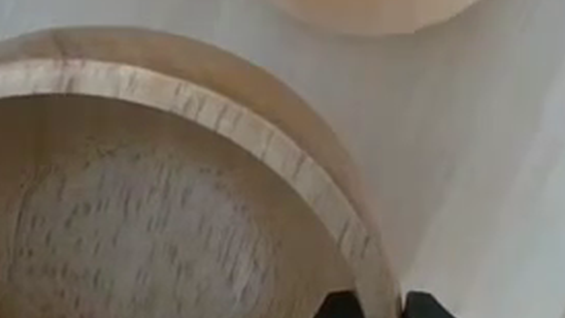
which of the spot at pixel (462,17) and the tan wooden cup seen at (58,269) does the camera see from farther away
The spot at pixel (462,17).

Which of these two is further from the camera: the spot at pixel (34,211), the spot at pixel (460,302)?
The spot at pixel (460,302).

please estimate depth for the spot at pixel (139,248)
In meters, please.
0.130 metres.

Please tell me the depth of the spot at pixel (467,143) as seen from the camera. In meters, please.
0.315 metres.

